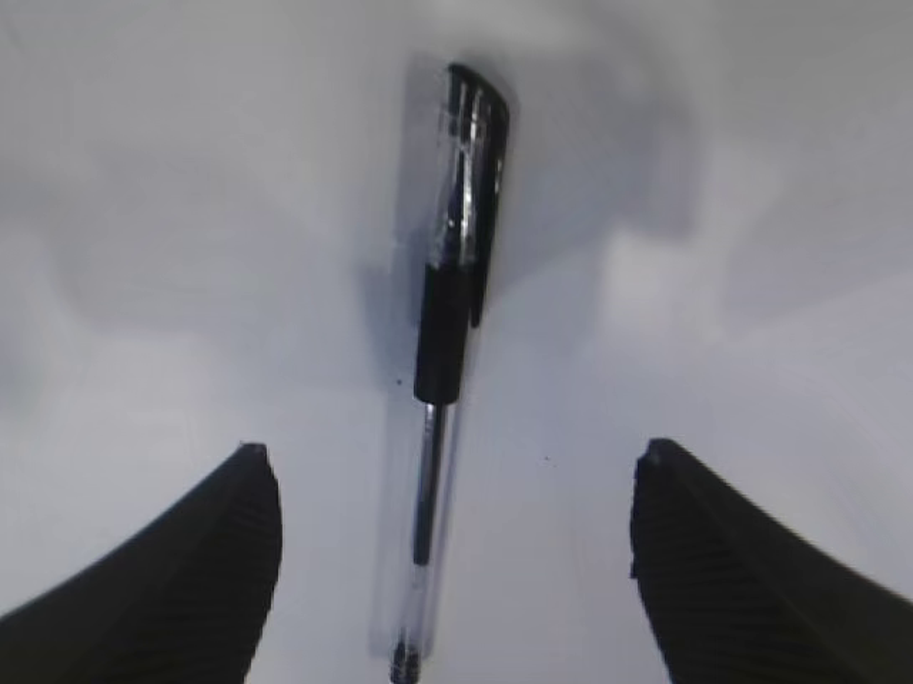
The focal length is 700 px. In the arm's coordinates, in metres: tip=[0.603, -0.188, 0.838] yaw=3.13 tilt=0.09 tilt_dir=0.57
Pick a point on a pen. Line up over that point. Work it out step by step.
Pen: pixel (477, 117)
Where the gripper would land: (460, 370)
Error right in the image ≈ 0.002 m
Error up in the image ≈ 0.051 m
Image right, in the arm's axes = (cos(yaw), sin(yaw)) = (cos(3.13), sin(3.13)) = (-1.000, 0.012)
Image up, in the arm's axes = (-sin(yaw), cos(yaw)) = (-0.012, -1.000)
Move = error right · image right + error up · image up = 0.002 · (-1.000, 0.012) + 0.051 · (-0.012, -1.000) = (-0.003, -0.051) m
New position = tip + move = (0.603, -0.188) + (-0.003, -0.051) = (0.600, -0.239) m
Length of the move = √((-0.003)² + (-0.051)²) = 0.051 m
Lined up already (within 0.02 m)? 0.051 ≥ 0.02, so no
